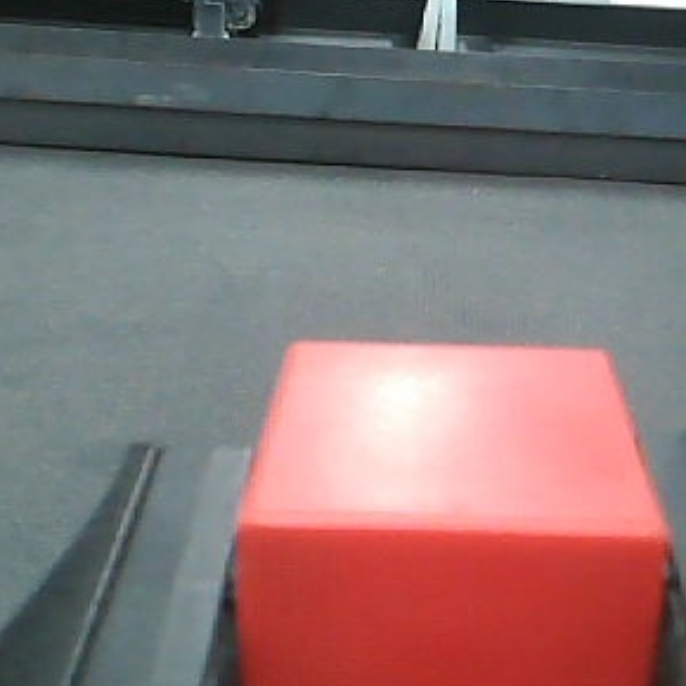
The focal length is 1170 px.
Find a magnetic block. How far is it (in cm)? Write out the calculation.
Location: (450, 545)
Endpoints: (235, 573), (668, 573)
Size in the image = 668 - 235 = 433 px
Actual size ≈ 3.2 cm
Depth = focal length * actual size / size in the image = 1170 * 3.2 / 433 = 8.6 cm
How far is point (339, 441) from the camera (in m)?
0.097
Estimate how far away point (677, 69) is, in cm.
124.9
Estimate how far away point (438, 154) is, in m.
0.993
